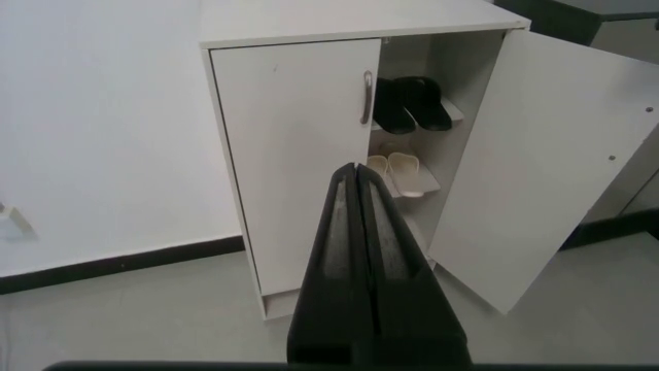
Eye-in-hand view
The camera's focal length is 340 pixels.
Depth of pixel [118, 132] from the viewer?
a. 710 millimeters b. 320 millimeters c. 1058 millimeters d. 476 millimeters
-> a.
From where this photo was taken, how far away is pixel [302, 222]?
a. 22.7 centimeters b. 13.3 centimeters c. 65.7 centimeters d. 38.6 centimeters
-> c.
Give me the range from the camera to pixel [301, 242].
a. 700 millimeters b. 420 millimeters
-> a.
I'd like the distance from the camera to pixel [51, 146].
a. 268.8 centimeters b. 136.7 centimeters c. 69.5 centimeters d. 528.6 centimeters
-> c.
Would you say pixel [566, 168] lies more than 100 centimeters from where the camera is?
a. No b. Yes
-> a.
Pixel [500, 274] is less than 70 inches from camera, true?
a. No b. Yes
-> b.
